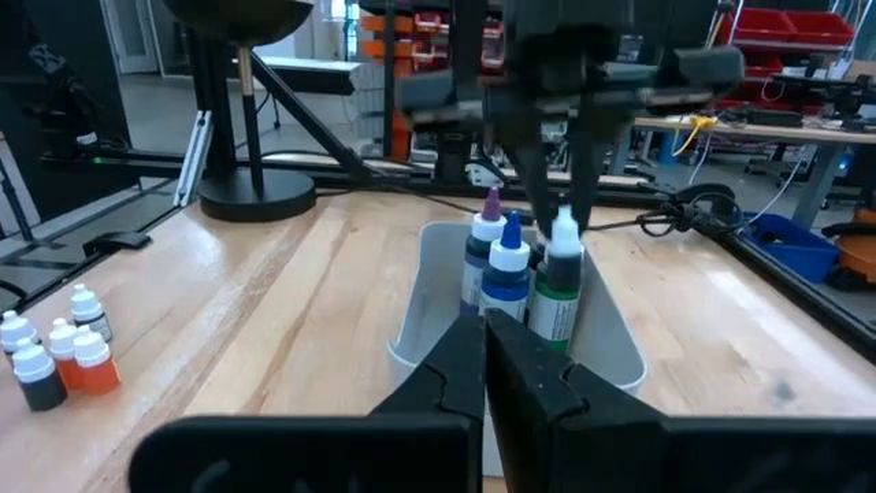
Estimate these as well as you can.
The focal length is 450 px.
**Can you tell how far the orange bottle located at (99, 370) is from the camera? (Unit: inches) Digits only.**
11.4

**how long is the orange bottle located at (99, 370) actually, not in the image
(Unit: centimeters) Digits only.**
4.7

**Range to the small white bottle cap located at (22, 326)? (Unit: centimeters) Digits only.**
29.5

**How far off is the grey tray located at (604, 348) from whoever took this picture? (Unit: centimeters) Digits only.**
29.7

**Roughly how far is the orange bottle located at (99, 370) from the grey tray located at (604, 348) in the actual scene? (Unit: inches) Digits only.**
13.1

